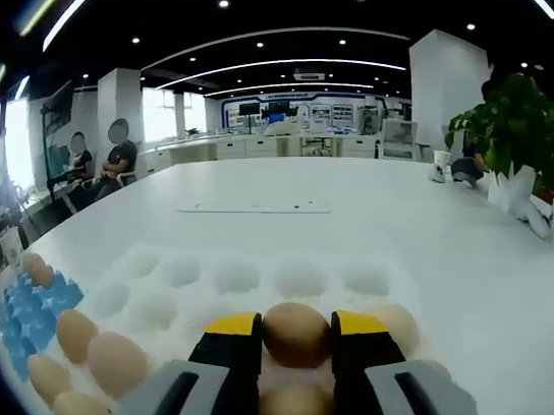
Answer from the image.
Quick one: depth of the brown egg at x=294, y=334? -> 9.4 centimeters.
Looking at this photo, what's the depth of the long white strip at x=252, y=206? -> 40.6 centimeters.
Which is farther away in this picture, the surface at x=259, y=41 or the white tray at x=221, y=282? -> The surface at x=259, y=41.
